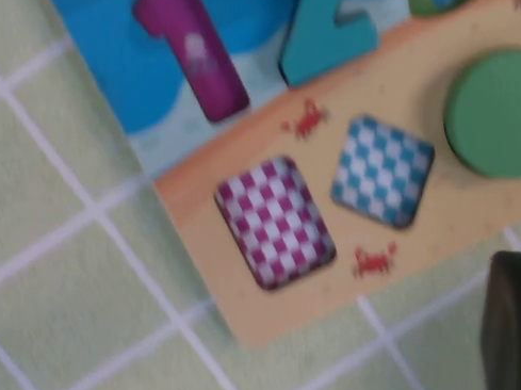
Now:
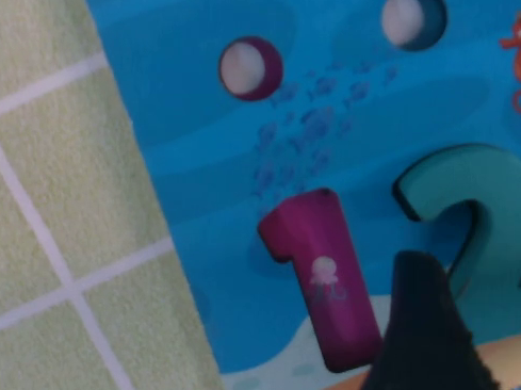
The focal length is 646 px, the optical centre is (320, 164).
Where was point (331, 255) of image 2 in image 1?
[196, 30]
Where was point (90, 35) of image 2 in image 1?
out of view
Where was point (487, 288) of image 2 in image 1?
[312, 29]
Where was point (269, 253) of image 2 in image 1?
[144, 30]
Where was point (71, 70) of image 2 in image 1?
out of view
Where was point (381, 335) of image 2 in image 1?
[245, 85]
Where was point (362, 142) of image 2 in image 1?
out of view
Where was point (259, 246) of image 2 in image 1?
[135, 25]
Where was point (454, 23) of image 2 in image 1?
out of view
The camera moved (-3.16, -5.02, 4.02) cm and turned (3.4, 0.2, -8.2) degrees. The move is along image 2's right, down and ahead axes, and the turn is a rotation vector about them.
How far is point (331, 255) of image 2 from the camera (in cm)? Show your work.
Match in image 1: (196, 30)
Lens distortion: small
Corrected for the turn = (196, 30) rotated by (-3.4, -0.2, 8.2) degrees = (213, 53)
Shift in y = 53 - 255 = -202 px
Pixels from centre = 53 - 164 = -111 px
Depth = (focal length * move down - pixels from centre * move ahead) / shift = (646 * (-5.02) - (-111) * 4.02) / (-202) = (-3242.92 - (-446.22)) / (-202) = -2796.7 / (-202) = 13.8 cm
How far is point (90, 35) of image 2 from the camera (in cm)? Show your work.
Match in image 1: out of view, so can't triangulate
Depth ≈ 13.6 cm
